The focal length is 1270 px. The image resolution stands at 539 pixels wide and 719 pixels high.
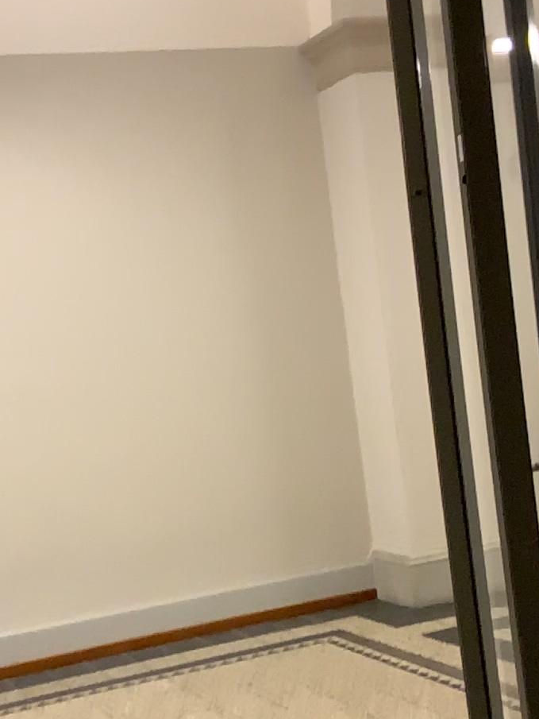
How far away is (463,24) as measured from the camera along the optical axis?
2.46 m

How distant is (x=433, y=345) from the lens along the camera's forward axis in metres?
2.52

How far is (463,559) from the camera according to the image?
8.38 ft

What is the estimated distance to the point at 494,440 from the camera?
2.50 metres

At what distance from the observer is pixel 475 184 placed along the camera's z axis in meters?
2.43
